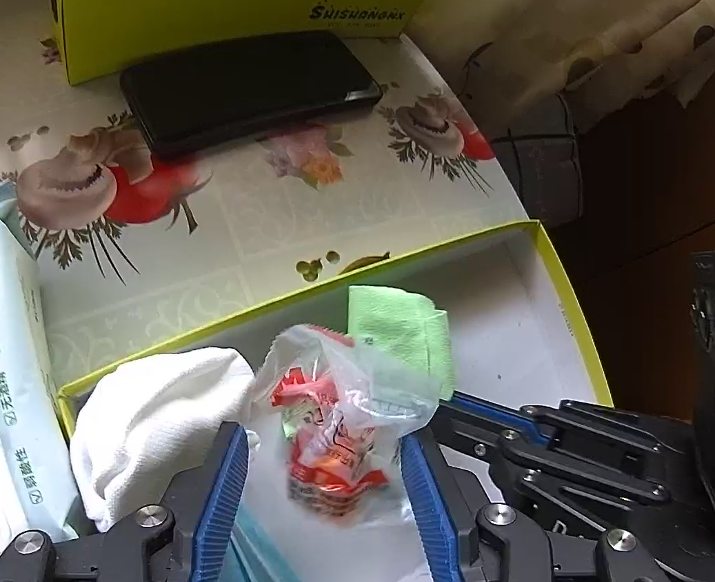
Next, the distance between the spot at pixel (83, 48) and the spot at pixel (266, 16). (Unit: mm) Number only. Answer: 121
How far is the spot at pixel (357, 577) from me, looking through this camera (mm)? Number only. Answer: 172
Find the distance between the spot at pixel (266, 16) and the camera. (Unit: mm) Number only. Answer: 238
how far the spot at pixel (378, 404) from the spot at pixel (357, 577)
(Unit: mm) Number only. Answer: 98
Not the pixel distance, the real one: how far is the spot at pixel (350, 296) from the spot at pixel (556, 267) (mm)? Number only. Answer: 155
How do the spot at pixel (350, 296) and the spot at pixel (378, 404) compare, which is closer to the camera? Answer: spot at pixel (378, 404)
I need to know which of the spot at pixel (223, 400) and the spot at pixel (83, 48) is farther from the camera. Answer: spot at pixel (83, 48)
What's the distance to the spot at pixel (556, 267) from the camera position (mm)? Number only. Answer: 261
